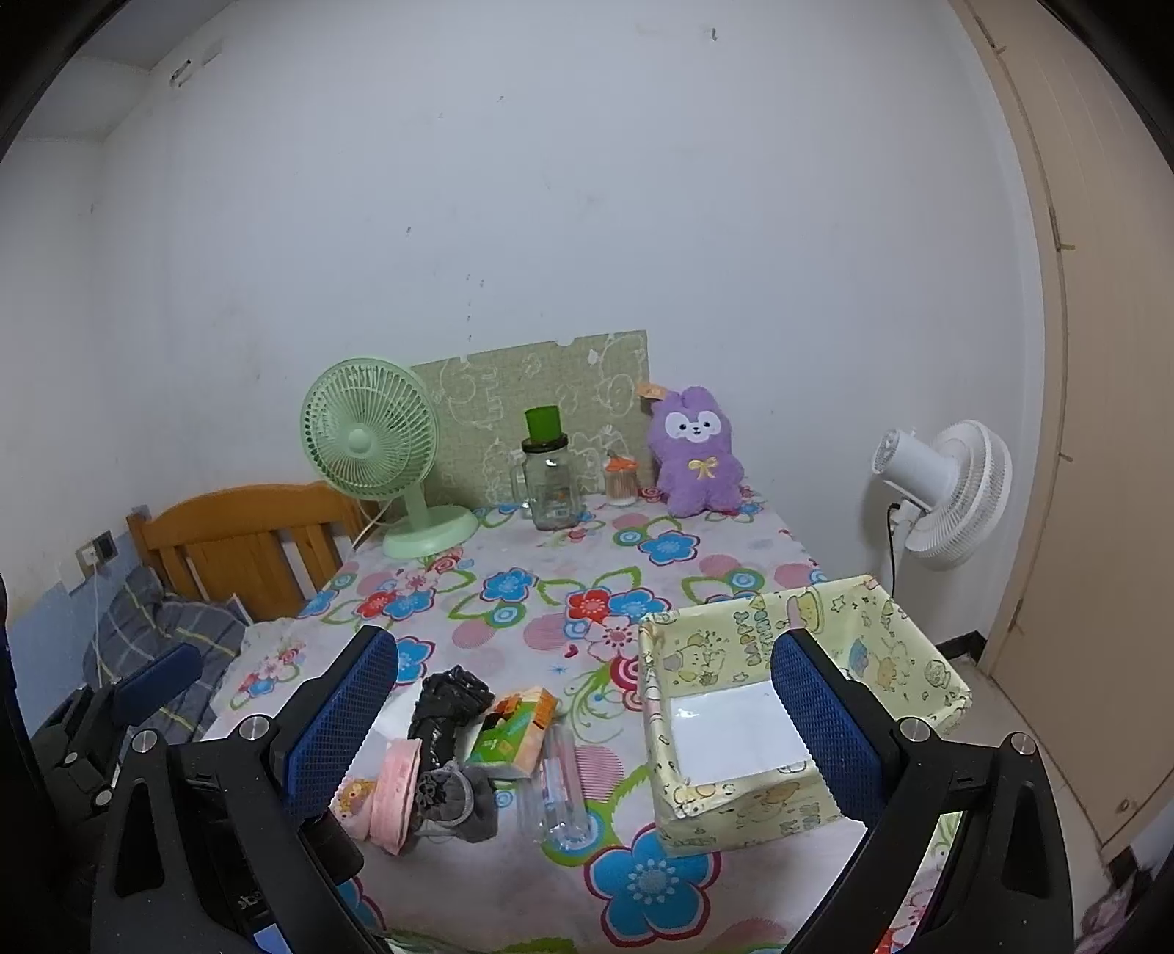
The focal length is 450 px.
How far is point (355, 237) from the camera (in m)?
0.66
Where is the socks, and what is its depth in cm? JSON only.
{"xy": [456, 800], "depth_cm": 23.7}
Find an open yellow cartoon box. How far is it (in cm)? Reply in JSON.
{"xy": [734, 806], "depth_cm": 18.0}
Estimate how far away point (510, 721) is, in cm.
30.4
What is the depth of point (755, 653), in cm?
33.0
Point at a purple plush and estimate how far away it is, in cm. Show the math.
Location: (694, 456)
Edges: (657, 462), (732, 444)
Span in pixels = √((732 − 657)² + (462 − 444)²) = 77 px
True span ≈ 12.5 cm
Distance = focal length × true span / span in pixels = 450 × 12.5 / 77 = 73.1 cm
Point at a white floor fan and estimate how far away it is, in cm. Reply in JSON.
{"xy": [943, 490], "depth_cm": 60.9}
